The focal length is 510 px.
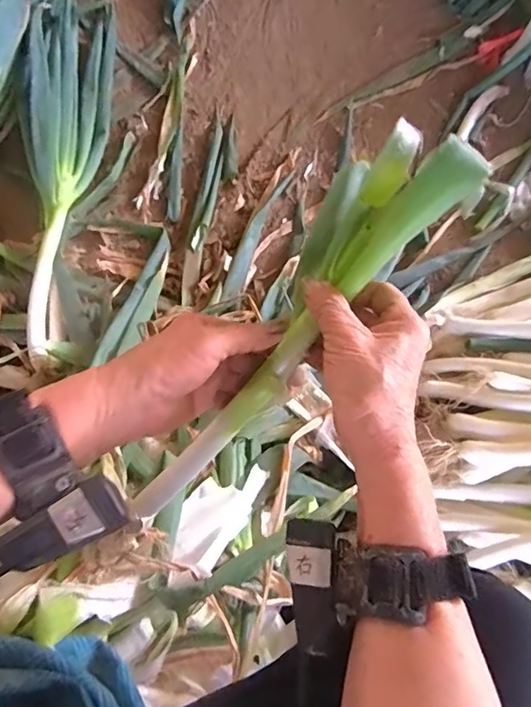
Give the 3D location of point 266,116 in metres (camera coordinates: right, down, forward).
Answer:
(0.002, -0.476, 1.007)

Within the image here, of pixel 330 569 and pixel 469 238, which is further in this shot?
pixel 469 238

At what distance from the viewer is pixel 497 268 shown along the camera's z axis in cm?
88.4

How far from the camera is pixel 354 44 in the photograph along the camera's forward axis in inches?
41.69

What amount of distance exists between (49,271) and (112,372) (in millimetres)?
580

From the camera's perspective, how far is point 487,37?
3.447 ft

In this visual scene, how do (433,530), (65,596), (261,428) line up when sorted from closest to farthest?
(433,530), (65,596), (261,428)

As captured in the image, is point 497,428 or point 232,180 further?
point 232,180

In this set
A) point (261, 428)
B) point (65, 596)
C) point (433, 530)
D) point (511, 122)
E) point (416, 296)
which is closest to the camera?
point (433, 530)

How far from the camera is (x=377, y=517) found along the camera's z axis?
11.17 inches

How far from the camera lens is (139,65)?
105.0 centimetres

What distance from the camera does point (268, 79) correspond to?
1056mm

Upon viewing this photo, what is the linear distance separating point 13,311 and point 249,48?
0.745m

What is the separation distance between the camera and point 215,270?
85.2cm

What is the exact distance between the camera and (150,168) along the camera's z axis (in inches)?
36.80

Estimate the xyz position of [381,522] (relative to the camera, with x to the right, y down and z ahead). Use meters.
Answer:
(0.064, 0.094, 0.281)

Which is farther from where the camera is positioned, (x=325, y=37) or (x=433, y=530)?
(x=325, y=37)

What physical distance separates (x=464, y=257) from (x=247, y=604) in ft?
2.207

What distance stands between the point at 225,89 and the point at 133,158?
245mm

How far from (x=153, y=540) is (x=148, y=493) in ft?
0.250

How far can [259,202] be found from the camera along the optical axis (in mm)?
920

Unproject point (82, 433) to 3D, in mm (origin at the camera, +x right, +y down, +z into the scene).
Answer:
(-112, 49, 311)

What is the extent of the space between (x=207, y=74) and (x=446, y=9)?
0.547 m
